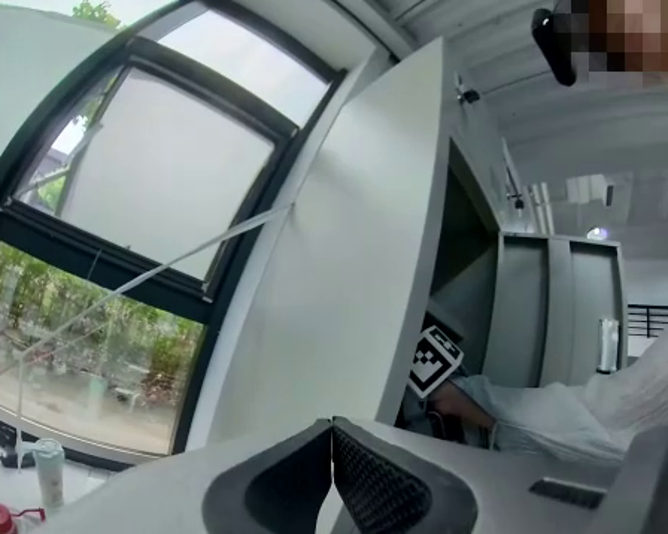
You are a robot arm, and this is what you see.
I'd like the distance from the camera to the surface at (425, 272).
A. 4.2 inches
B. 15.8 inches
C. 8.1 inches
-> C
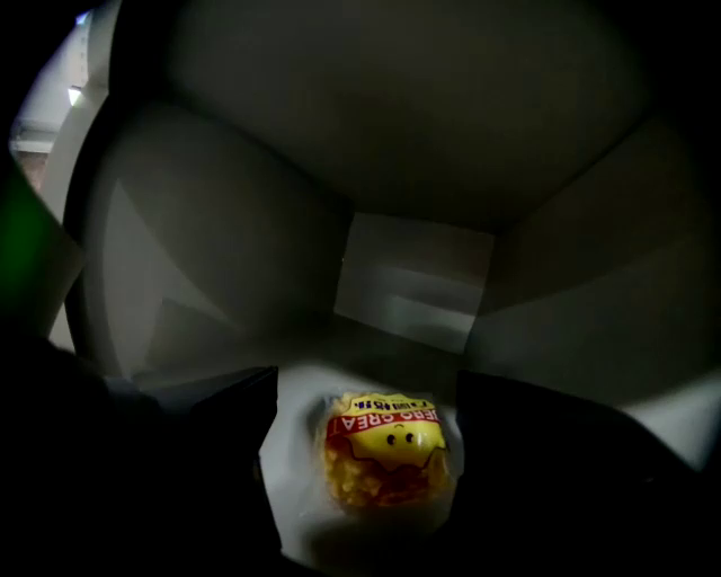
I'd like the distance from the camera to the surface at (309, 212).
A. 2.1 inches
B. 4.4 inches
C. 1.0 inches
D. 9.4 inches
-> D
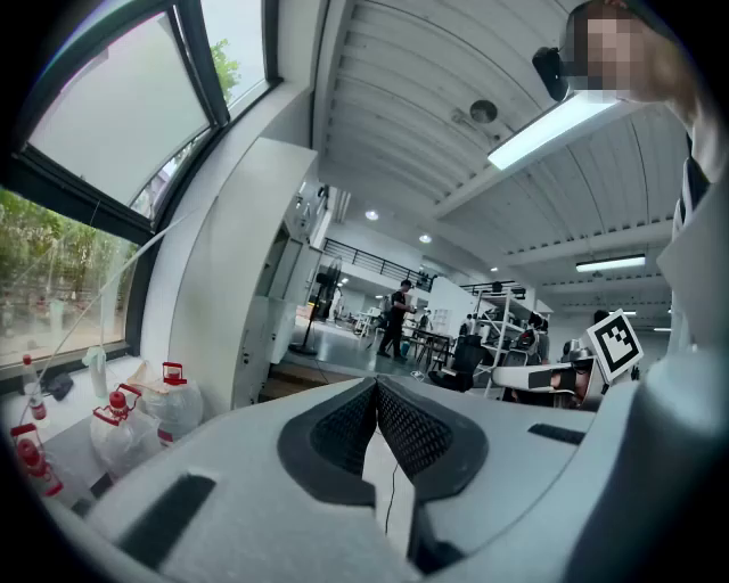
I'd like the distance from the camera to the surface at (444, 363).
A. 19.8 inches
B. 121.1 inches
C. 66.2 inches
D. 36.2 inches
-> B
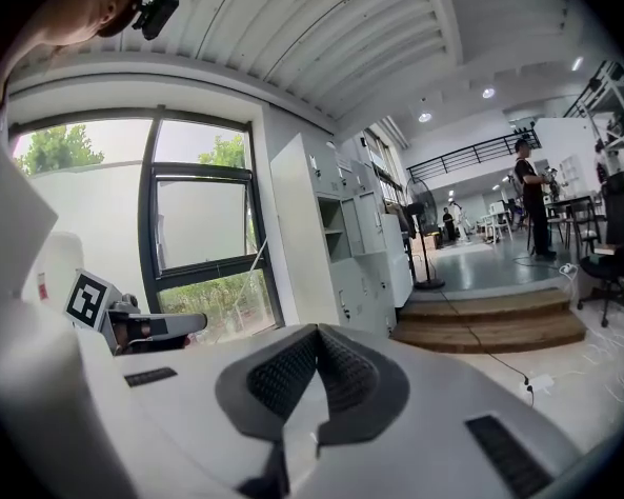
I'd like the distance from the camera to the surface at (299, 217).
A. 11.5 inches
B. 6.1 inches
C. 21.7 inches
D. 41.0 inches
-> D
